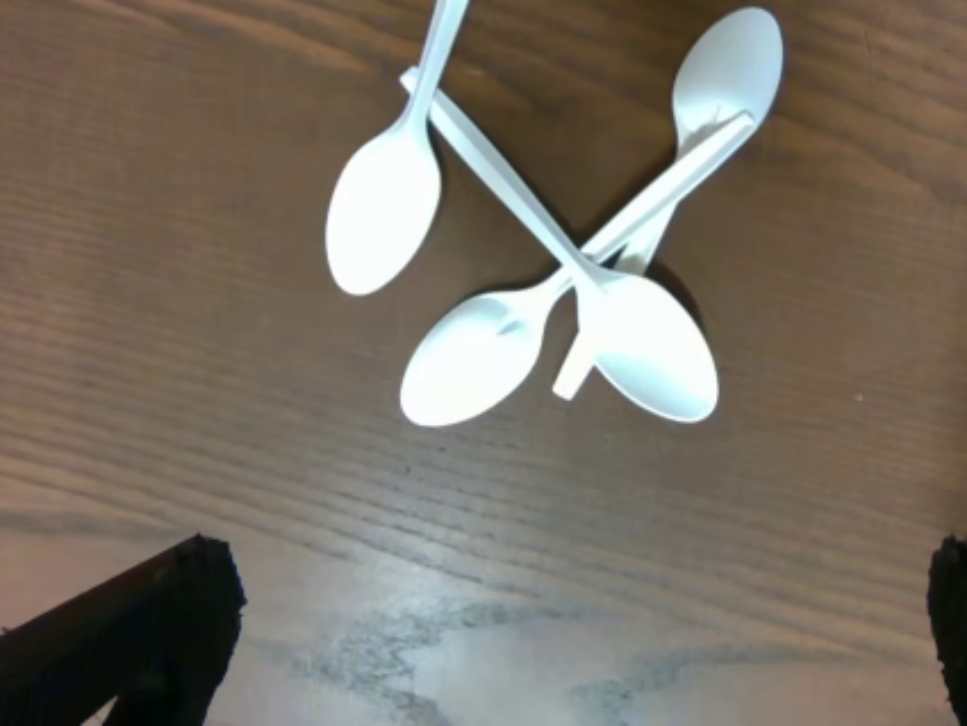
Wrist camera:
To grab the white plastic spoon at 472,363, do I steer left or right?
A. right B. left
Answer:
B
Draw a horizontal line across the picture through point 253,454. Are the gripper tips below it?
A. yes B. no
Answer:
A
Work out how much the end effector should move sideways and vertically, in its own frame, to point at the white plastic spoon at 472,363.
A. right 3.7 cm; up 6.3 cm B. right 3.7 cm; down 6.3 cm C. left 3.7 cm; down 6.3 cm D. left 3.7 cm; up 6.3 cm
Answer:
C
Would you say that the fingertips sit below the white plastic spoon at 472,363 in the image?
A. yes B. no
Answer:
A
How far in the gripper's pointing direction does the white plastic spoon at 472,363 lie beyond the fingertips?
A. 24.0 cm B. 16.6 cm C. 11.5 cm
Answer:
B
